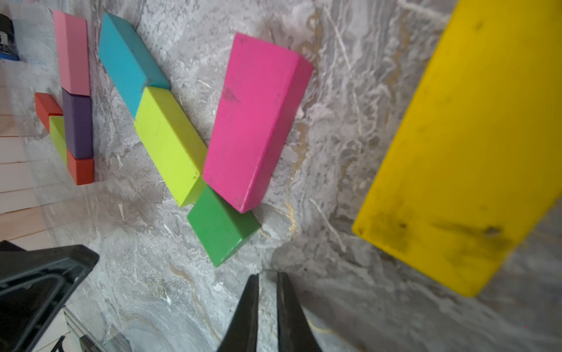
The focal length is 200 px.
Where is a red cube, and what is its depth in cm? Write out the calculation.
Location: (80, 170)
Edge pixels: (67, 166), (94, 165)
Size in pixels = sqrt((94 - 67)^2 + (166 - 165)^2) = 27 px
Physical size: about 3.0 cm
Distance = focal length * physical size / size in pixels = 200 * 3.0 / 27 = 22.2 cm
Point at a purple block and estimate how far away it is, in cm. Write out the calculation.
Location: (77, 125)
Edge pixels: (76, 94), (80, 159)
Size in pixels = sqrt((80 - 76)^2 + (159 - 94)^2) = 65 px
Physical size: about 6.2 cm
Distance = focal length * physical size / size in pixels = 200 * 6.2 / 65 = 19.1 cm
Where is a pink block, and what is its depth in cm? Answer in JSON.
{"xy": [73, 52], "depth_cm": 17.2}
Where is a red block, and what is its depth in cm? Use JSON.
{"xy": [47, 108], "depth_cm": 24.5}
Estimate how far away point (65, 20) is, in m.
0.162
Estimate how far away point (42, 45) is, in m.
0.258
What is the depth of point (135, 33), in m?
0.128
